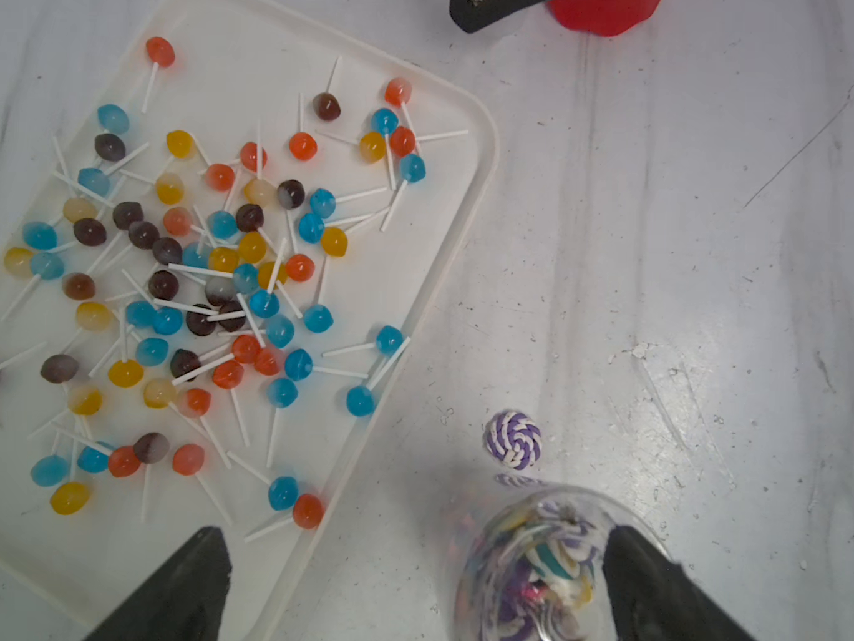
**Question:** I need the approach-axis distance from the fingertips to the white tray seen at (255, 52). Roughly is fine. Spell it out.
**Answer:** Twenty-two centimetres.

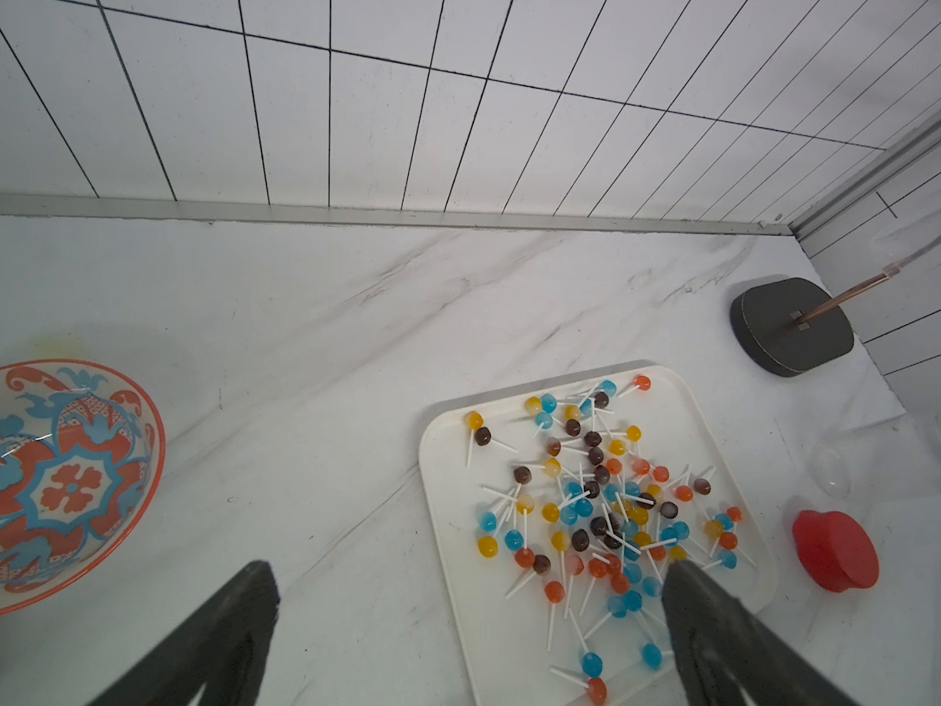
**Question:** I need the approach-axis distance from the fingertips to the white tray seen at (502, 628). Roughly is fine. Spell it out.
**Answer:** Eleven centimetres.

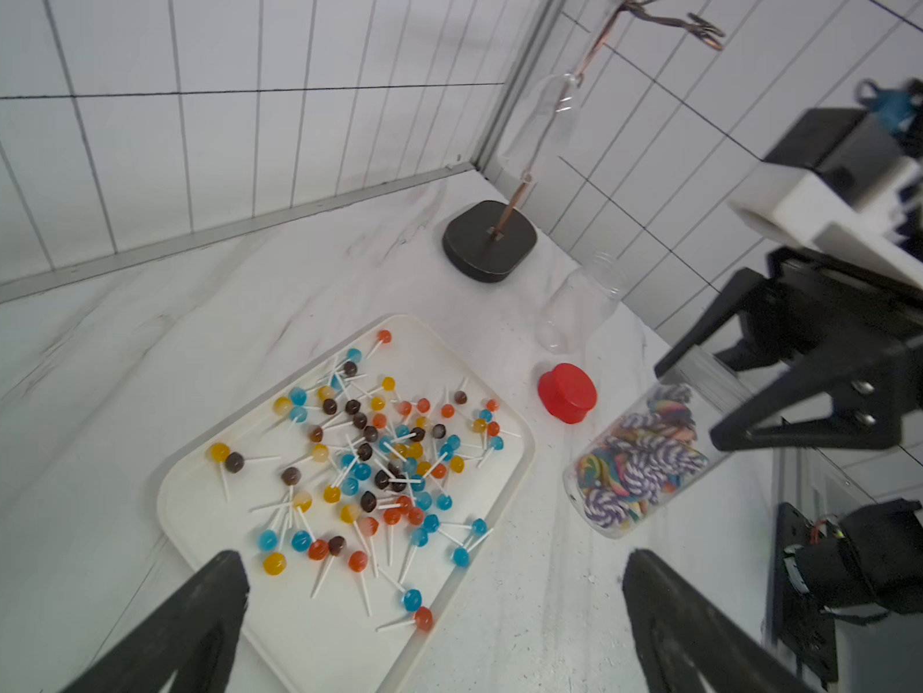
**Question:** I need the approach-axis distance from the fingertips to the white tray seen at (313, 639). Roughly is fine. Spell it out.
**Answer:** Nine centimetres.

